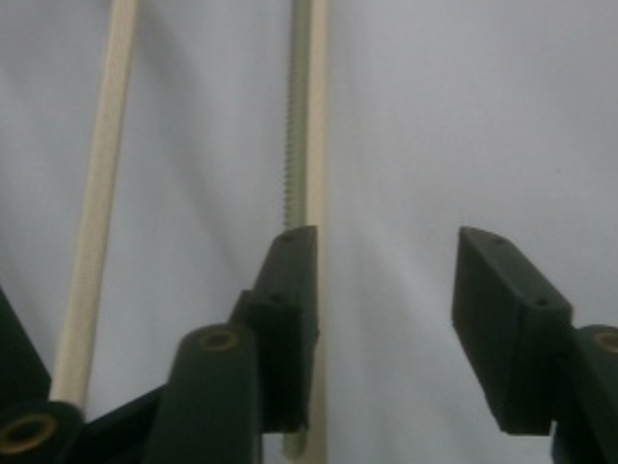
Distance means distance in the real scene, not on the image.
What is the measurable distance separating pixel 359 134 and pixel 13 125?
138 millimetres

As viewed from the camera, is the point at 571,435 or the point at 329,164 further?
the point at 329,164

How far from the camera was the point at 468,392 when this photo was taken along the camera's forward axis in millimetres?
149

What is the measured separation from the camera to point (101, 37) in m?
0.191

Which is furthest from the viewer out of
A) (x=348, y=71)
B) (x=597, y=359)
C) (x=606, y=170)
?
(x=348, y=71)

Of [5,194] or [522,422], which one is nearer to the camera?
[522,422]

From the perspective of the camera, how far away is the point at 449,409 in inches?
5.89

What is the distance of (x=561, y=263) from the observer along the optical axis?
14.7cm

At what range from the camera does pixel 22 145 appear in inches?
7.57

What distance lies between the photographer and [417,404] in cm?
15.2

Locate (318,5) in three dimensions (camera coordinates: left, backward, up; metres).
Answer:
(-0.004, -0.173, 0.084)

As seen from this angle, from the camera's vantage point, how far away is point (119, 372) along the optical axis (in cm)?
17.4

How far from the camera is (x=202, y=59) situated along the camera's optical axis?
0.181 metres

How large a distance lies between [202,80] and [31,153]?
75 millimetres

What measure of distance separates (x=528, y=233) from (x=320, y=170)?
74 millimetres

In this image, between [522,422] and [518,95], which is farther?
[518,95]

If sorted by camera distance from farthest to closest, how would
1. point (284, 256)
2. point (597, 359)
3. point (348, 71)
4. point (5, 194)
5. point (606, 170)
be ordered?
point (5, 194)
point (348, 71)
point (606, 170)
point (284, 256)
point (597, 359)

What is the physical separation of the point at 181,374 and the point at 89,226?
12.9 centimetres

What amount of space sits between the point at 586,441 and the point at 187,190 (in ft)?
0.488

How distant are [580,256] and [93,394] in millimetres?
177

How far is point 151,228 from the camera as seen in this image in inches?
6.99

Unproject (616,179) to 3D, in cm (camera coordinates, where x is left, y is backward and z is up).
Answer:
(-10.2, -14.6, 1.7)

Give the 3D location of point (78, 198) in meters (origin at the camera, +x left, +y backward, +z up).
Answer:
(0.088, -0.185, 0.013)
